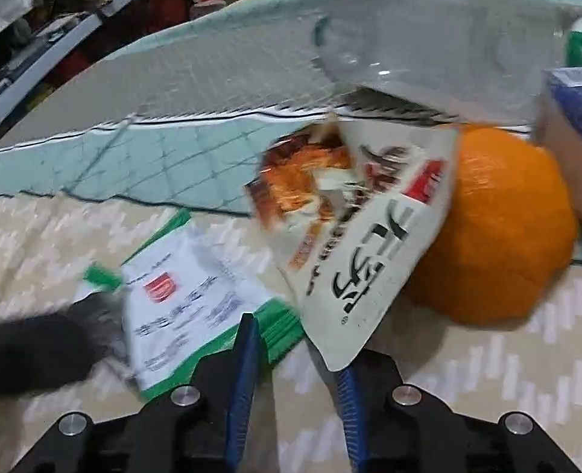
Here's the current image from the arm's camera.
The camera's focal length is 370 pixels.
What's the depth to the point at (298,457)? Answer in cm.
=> Approx. 11 centimeters
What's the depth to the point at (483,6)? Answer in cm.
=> Approx. 10 centimeters
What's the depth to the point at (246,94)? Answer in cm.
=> Approx. 27 centimeters
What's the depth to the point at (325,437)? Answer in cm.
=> Approx. 11 centimeters
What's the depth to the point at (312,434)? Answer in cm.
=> Approx. 11 centimeters
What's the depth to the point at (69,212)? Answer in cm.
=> Approx. 23 centimeters
